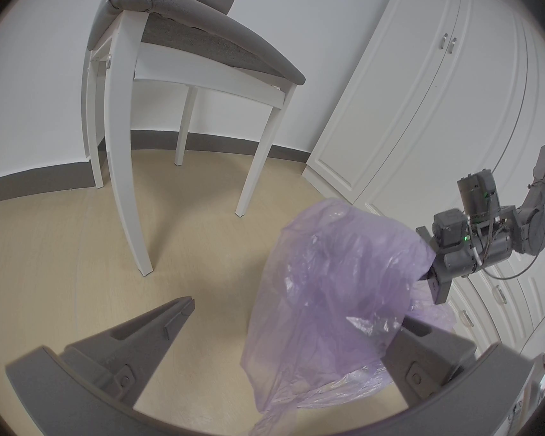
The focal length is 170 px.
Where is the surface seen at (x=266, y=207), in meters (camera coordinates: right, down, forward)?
(-0.023, -0.043, 0.651)

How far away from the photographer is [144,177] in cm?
49.1

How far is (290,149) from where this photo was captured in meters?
1.134

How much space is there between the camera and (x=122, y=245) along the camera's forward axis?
304 mm

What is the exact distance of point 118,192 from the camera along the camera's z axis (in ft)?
0.511

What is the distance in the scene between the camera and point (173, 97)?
0.534 m

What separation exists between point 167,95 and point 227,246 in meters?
0.678

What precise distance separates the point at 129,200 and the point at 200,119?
2.274ft

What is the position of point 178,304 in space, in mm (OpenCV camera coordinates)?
(-52, 49, 78)

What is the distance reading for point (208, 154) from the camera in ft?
2.596

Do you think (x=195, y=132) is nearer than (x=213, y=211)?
No

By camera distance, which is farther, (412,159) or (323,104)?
(323,104)

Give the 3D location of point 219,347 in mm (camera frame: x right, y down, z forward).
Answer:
(-99, 249, 256)

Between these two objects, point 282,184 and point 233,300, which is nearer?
point 233,300

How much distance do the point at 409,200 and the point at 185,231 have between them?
2.821ft

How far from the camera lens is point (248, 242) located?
1.583 ft

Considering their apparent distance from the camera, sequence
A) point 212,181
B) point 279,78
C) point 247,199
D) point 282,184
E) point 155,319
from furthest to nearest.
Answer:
point 282,184, point 212,181, point 247,199, point 279,78, point 155,319

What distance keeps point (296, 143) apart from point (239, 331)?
3.792 ft

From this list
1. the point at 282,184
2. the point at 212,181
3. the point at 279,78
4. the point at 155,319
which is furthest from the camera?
the point at 282,184

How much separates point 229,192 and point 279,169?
47.3 centimetres

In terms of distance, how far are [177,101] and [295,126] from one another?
735mm

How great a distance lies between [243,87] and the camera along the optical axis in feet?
0.707

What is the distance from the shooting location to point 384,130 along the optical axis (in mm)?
625
